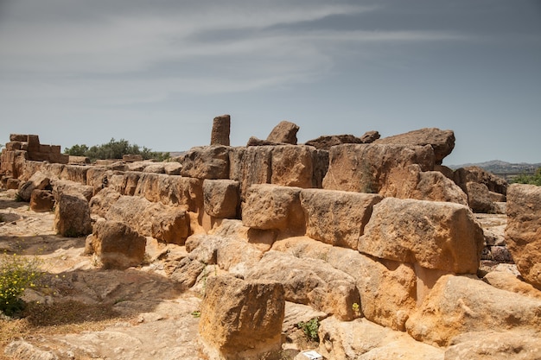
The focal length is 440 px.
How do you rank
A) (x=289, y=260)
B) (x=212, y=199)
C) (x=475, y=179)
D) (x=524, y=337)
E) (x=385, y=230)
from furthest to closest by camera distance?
(x=475, y=179), (x=212, y=199), (x=289, y=260), (x=385, y=230), (x=524, y=337)

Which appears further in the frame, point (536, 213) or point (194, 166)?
point (194, 166)

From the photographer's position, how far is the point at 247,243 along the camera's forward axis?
6.21 metres

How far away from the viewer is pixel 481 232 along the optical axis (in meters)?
3.78

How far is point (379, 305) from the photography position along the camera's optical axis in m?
4.14

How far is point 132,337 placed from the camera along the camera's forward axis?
466 centimetres

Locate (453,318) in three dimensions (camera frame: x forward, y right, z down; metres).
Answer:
(3.46, 1.44, 1.09)

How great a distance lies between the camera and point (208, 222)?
751 centimetres

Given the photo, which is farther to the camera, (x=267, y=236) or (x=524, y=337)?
(x=267, y=236)

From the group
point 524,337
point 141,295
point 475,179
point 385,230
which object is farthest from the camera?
point 475,179

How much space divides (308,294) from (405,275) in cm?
113

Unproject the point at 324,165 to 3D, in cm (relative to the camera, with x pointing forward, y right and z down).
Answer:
(617, 76, -21)

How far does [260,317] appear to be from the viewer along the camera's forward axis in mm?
3939

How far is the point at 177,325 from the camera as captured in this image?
503 centimetres

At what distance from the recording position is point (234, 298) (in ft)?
12.9

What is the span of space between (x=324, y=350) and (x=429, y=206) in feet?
5.49

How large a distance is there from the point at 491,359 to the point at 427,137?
3.29 m

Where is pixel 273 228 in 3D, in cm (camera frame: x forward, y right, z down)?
(589, 4, 65)

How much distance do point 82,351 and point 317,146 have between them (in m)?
4.47

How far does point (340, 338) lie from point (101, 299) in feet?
11.5

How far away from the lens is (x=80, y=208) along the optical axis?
9.66m

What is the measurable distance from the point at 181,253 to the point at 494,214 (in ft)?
17.0

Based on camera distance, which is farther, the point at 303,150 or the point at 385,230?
the point at 303,150
